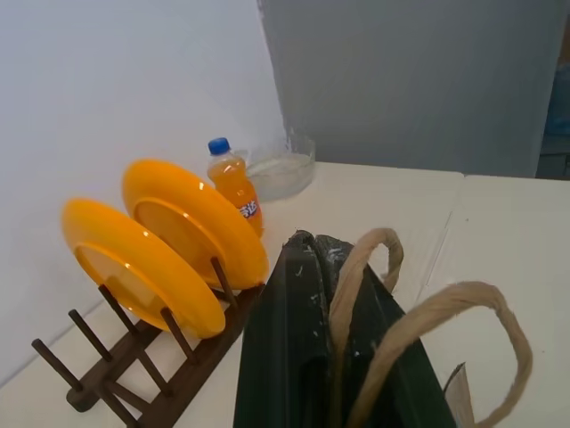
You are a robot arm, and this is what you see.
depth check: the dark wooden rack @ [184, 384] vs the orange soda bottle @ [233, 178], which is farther The orange soda bottle
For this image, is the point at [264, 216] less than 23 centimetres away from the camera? No
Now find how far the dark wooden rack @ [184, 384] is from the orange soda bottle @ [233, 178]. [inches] 9.8 inches
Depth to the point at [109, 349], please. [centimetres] 40.7 centimetres
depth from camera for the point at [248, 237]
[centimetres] 33.4 centimetres
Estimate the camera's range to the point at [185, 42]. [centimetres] 54.5 centimetres
